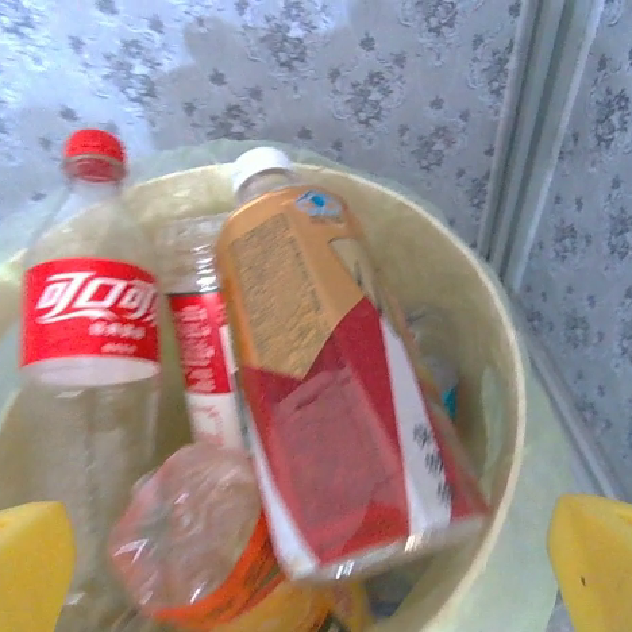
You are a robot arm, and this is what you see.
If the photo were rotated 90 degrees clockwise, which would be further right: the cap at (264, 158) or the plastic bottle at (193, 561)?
the cap
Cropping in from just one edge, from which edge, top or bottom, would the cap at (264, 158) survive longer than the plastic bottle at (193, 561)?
bottom
